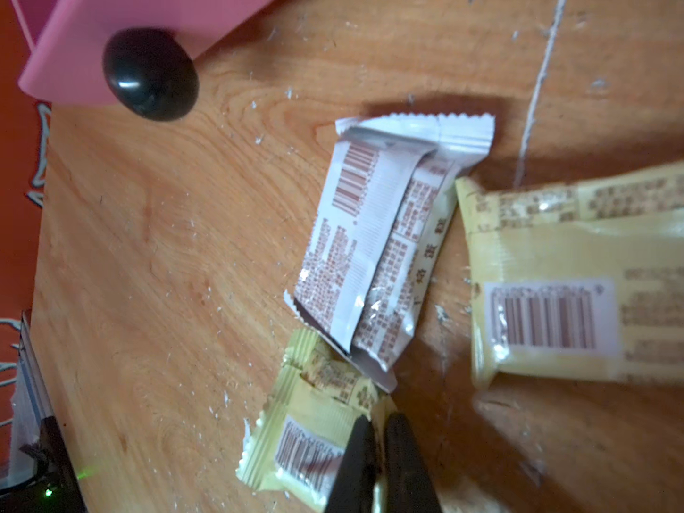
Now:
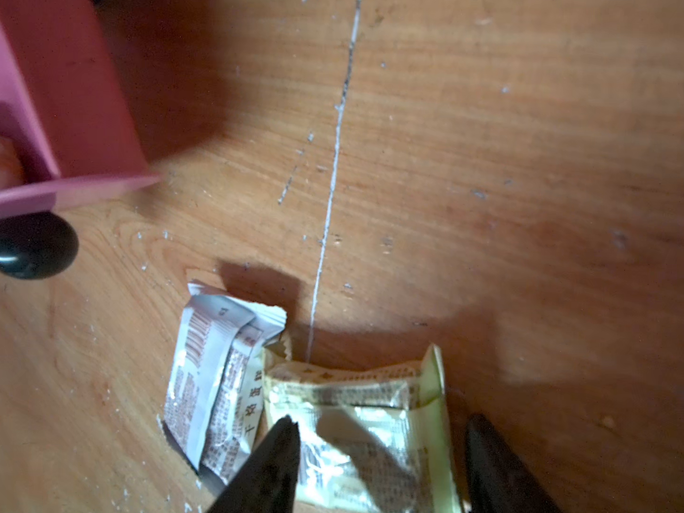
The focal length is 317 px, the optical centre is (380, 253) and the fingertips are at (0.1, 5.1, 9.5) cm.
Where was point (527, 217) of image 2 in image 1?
out of view
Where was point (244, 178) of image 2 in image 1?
out of view
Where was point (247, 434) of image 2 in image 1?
[414, 308]
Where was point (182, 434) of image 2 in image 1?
[325, 306]
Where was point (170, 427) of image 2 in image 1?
[305, 302]
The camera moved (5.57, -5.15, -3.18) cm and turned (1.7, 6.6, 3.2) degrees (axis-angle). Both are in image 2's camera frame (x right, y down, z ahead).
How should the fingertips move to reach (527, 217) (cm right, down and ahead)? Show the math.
Same point in image 1: out of view, so can't triangulate
Estimated depth ~ 9.1 cm
Right of the camera = (x - centre x) * depth / focal length = (527 - 380) * 9.1 / 317 = 4.2 cm
Down from the camera = (y - centre y) * depth / focal length = (217 - 253) * 9.1 / 317 = -1.0 cm
Offset = (right, down, depth) - fingertips = (4.2, -1.0, 9.1) - (0.1, 5.1, 9.5) = (4.1, -6.1, -0.4) cm
If I closed now, would that point be between the fingertips? no
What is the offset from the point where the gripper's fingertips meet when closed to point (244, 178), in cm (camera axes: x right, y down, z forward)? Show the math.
Same point in image 1: out of view, so can't triangulate
Estimated depth ~ 14.5 cm
Right of the camera ~ -6.3 cm
Down from the camera ~ -3.2 cm
Offset = (right, down, depth) - fingertips = (-6.3, -3.2, 14.5) - (0.1, 5.1, 9.5) = (-6.4, -8.3, 5.0) cm
If I closed now, would that point be between the fingertips? no
